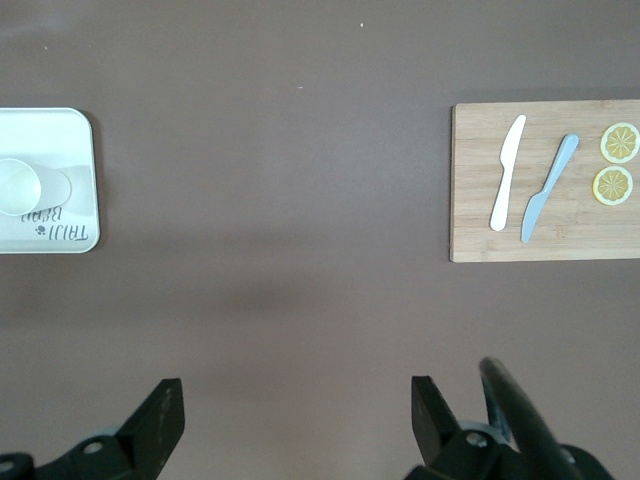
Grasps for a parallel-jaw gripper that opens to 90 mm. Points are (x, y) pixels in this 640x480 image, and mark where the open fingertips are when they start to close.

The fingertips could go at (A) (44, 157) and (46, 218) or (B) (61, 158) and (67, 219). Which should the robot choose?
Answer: A

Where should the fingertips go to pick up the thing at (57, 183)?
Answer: [[41, 156], [52, 217]]

